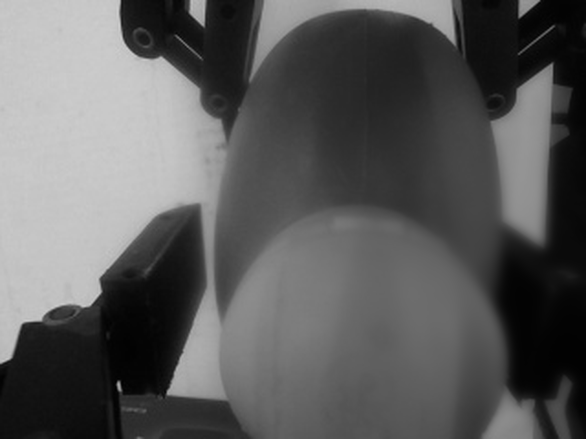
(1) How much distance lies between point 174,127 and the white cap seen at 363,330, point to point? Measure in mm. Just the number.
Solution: 320
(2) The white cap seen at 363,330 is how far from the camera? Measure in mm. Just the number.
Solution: 40
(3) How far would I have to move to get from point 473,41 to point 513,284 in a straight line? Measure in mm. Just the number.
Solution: 54
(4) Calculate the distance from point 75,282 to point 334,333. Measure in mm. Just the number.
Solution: 392
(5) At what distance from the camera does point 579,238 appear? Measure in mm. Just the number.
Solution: 385
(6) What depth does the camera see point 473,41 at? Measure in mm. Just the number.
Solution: 86
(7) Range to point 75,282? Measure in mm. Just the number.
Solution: 368
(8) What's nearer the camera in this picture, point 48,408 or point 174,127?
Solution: point 48,408
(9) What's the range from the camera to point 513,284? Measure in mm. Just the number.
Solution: 88
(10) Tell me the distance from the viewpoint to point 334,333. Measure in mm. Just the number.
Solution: 40
